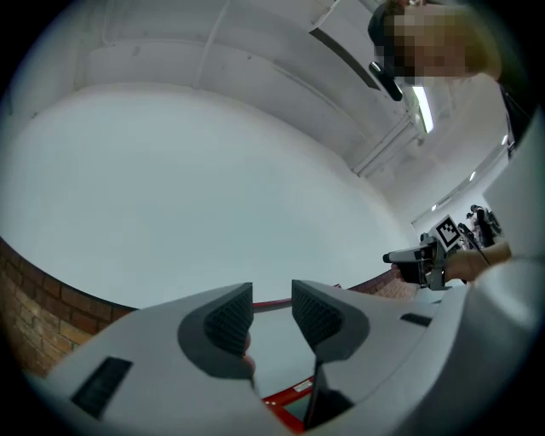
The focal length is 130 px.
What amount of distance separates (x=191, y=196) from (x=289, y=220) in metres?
0.34

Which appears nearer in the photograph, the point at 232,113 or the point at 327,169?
the point at 232,113

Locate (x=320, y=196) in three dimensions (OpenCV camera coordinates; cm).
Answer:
(28.6, -12.9, 73.2)

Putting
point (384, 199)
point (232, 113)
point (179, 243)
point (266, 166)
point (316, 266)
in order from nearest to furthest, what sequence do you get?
point (179, 243)
point (316, 266)
point (266, 166)
point (232, 113)
point (384, 199)

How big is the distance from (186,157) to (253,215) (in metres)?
0.33

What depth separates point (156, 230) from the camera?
0.25 m

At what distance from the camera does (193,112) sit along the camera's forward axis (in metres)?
0.57

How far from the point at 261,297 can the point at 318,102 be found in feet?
6.13

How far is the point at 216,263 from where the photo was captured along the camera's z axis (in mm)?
286

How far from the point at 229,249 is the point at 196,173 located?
0.28 metres

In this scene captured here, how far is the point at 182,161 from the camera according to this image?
37.8 centimetres

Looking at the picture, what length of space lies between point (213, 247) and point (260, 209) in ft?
0.68

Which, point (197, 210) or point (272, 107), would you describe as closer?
point (197, 210)

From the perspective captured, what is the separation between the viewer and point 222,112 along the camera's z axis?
0.73 metres

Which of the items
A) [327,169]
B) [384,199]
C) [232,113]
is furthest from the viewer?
[384,199]

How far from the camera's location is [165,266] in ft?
0.73

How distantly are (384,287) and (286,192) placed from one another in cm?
120.6

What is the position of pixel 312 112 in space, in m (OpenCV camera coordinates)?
(0.476, -1.268, 1.257)

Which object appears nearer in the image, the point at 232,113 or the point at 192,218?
the point at 192,218

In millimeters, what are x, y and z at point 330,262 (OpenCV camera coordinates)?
(239, 184, 485)

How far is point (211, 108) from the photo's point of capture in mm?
702

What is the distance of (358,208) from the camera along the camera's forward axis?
1010 mm

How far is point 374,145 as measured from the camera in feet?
5.58
